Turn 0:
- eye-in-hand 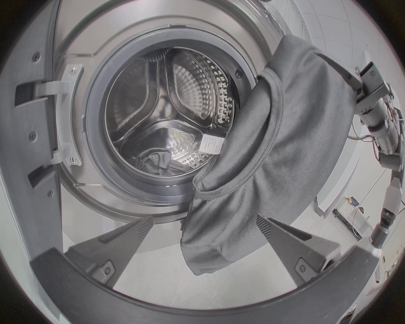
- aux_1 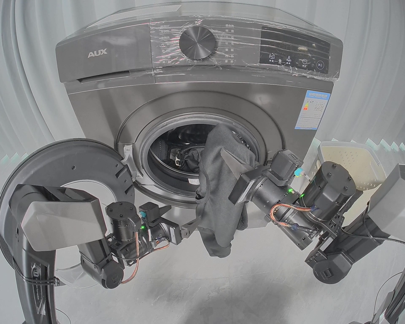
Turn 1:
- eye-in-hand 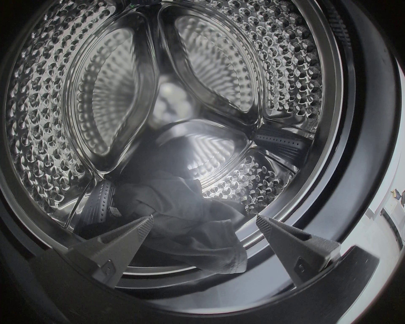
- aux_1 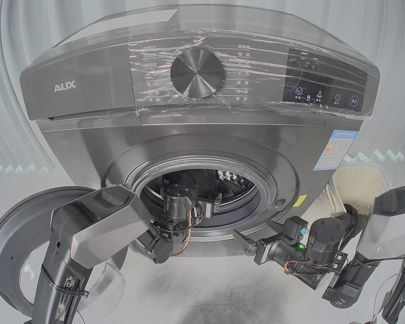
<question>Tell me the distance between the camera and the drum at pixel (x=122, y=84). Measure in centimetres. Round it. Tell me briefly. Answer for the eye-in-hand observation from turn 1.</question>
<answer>Close to 15 cm.</answer>
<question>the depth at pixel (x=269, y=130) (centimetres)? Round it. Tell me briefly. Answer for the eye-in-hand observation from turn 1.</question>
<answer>It's about 25 cm away.</answer>
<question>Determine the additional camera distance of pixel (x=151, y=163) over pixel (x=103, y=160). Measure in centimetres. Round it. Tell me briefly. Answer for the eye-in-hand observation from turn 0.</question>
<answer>My estimate is 21 cm.</answer>
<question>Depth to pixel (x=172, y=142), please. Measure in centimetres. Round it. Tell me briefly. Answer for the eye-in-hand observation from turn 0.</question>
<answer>Somewhere near 49 cm.</answer>
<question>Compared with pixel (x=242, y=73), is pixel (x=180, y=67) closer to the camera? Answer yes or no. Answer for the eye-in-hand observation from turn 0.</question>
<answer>No</answer>
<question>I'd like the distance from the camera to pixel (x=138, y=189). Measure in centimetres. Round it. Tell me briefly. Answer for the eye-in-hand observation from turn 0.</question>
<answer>Approximately 18 cm.</answer>
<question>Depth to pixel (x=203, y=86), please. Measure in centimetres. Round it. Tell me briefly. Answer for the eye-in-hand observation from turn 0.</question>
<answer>Depth: 42 cm.</answer>
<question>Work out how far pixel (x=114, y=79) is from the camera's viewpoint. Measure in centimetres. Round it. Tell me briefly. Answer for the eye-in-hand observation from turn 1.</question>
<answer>That's 15 cm.</answer>
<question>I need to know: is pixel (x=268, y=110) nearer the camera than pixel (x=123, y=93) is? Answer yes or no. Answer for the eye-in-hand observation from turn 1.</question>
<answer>No</answer>
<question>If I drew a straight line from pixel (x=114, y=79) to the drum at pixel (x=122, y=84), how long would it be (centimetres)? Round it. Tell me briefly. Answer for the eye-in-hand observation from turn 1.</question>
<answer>About 2 cm, straight-line.</answer>
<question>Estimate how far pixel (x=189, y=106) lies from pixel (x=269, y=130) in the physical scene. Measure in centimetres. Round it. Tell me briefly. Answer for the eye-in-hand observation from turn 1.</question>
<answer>Straight line: 20 cm.</answer>
